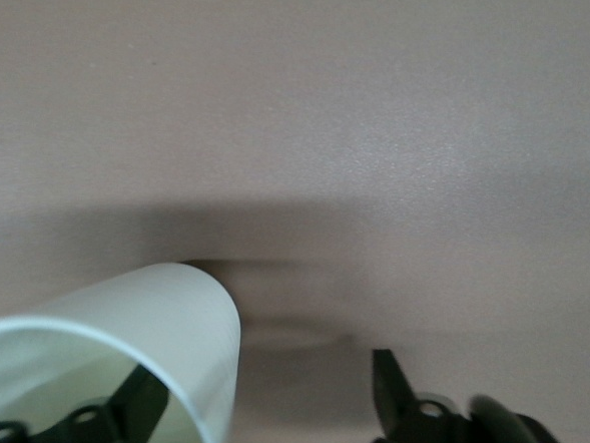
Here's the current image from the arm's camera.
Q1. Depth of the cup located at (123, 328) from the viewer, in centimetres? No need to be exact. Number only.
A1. 9

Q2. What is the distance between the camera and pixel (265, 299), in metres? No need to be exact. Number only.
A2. 0.17

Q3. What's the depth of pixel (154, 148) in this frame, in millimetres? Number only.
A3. 164

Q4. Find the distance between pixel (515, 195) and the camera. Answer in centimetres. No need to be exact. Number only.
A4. 16

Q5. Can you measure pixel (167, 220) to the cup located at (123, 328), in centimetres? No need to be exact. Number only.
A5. 8

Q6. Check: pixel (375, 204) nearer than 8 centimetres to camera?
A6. no

